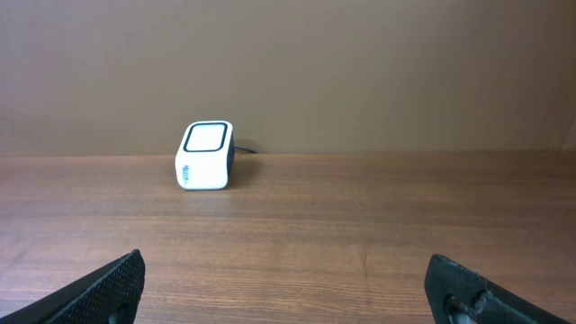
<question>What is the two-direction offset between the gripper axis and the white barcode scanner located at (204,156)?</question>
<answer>Left 13.9 cm; down 12.6 cm.</answer>
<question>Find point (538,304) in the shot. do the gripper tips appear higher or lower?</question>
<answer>Higher.</answer>
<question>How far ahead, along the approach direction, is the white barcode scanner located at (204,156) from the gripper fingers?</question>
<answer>Approximately 38.0 cm.</answer>
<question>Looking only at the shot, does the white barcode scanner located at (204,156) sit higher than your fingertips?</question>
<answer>Yes.</answer>
